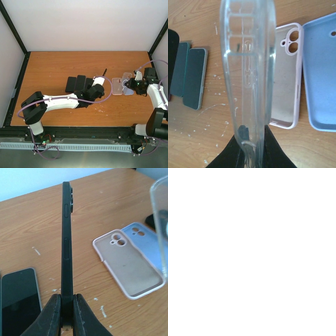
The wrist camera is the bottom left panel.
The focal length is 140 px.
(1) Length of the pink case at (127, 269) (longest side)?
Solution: 15.4 centimetres
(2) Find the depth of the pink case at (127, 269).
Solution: 27.3 centimetres
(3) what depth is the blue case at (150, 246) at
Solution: 30.8 centimetres
